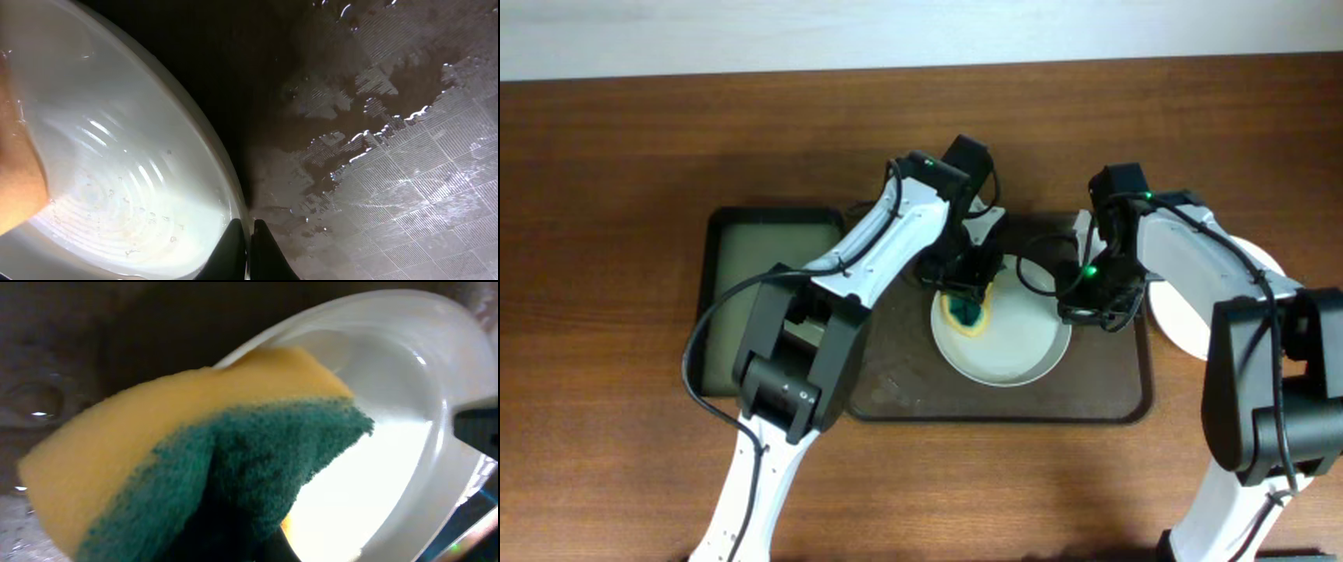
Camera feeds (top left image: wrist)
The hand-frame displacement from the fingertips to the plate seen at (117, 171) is 5.9 cm to the left, 1.0 cm up and 2.7 cm forward.
